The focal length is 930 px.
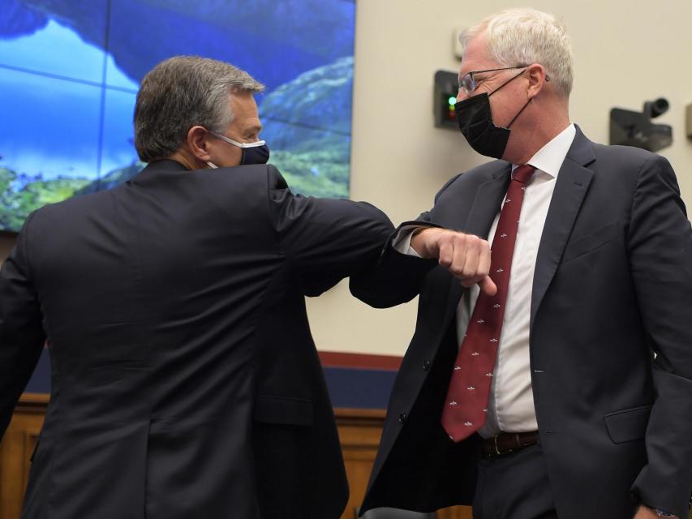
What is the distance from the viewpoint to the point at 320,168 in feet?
14.6

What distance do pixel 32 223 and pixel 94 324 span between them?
0.90 feet

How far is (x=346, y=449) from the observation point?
13.7 feet

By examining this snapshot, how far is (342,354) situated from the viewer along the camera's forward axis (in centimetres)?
444

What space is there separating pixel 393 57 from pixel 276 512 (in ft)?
11.3

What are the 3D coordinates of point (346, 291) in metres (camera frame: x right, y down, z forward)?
(0.00, 0.16, 4.53)

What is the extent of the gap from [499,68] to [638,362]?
2.36 ft

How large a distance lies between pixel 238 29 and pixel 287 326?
9.51 feet

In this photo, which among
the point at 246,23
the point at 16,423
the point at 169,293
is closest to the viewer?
the point at 169,293

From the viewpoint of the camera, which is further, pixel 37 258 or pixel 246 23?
pixel 246 23

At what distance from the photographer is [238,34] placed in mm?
4382

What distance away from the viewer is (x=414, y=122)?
4808mm

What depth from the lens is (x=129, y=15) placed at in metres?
4.12

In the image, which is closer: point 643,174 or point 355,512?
point 643,174

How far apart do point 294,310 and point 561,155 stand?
0.67 meters

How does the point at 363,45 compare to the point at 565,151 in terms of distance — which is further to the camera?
the point at 363,45

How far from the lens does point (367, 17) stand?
4776mm

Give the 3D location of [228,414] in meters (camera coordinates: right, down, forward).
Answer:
(-0.21, 0.28, 1.66)

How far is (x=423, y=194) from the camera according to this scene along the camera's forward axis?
4.77 m

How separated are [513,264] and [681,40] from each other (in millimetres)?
4314

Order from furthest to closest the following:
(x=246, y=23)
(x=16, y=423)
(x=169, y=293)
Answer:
1. (x=246, y=23)
2. (x=16, y=423)
3. (x=169, y=293)

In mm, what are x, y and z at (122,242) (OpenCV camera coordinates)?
(-414, -31, 1727)

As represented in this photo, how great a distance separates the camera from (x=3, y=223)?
12.2ft
